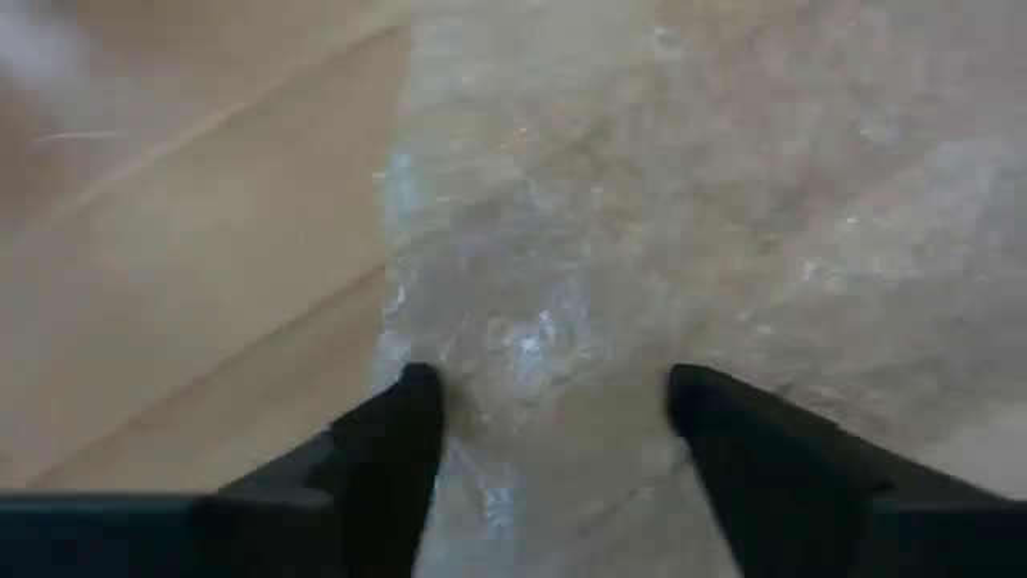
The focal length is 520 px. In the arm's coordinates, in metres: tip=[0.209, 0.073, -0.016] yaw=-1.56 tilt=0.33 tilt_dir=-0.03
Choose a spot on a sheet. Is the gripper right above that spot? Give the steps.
Sheet: pixel (546, 289)
Spot straight below the gripper: (565, 385)
Gap right in the picture ≈ -0.005 m
Gap up in the picture ≈ 0.020 m
Picture right, in the arm's axes = (cos(yaw), sin(yaw)) = (cos(-1.56), sin(-1.56)) = (0.011, -1.000)
Picture up, in the arm's axes = (-sin(yaw), cos(yaw)) = (1.000, 0.011)
Move = gap right × picture right + gap up × picture up = -0.005 × (0.011, -1.000) + 0.020 × (1.000, 0.011) = (0.020, 0.005) m
New position = tip + move = (0.209, 0.073) + (0.020, 0.005) = (0.229, 0.078) m
Length of the move = √(0.020² + 0.005²) = 0.021 m
Lined up (within 0.02 m)? 0.021 ≥ 0.02, so no
